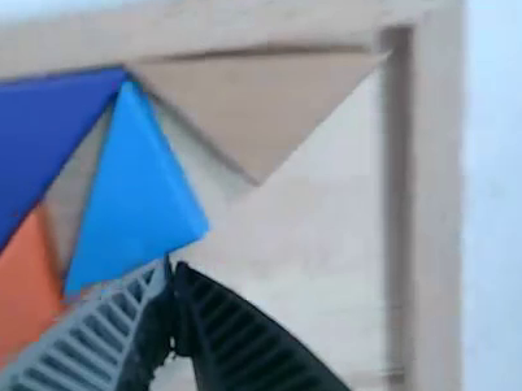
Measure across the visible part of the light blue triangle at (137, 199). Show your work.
Real size ≈ 2.4 cm
Endpoints: (91, 186), (207, 219)
Size in pixels = sqrt((207 - 91)^2 + (219 - 186)^2) = 121 px
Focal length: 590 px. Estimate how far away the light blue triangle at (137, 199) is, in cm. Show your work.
Depth = focal length * real size / size in pixels = 590 * 2.4 / 121 = 11.7 cm
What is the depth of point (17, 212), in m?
0.116
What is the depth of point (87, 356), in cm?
9.8
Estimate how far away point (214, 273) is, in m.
0.126
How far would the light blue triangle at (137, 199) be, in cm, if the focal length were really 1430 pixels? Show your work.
Depth = focal length * real size / size in pixels = 1430 * 2.4 / 121 = 28.4 cm
